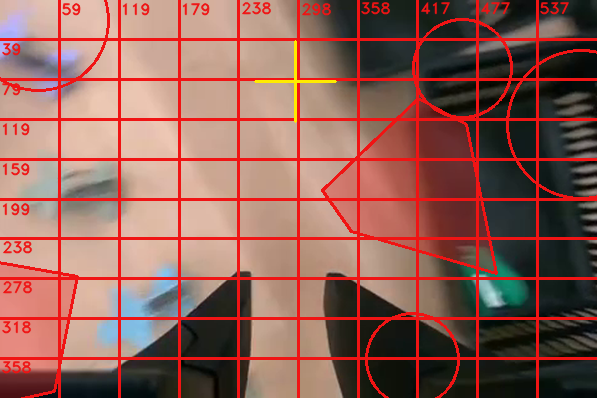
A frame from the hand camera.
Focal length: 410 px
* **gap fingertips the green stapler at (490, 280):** 17 cm
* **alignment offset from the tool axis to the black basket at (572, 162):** 18 cm right / 1 cm up
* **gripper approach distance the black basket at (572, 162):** 14 cm
